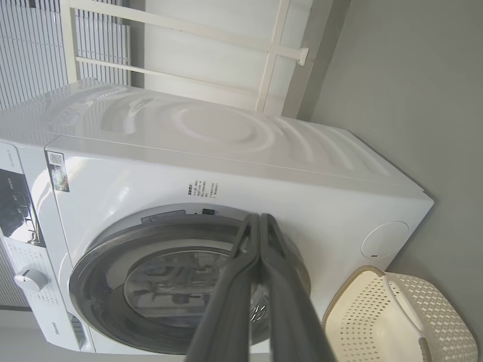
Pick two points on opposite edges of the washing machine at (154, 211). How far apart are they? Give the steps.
Real size ≈ 87.2 cm
Endpoints: (6, 252), (372, 151)
Apparent size = sqrt((372 - 6)^2 + (252 - 151)^2) = 380 px
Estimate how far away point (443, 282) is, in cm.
47.9
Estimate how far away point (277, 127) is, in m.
0.690
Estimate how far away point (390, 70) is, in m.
0.706
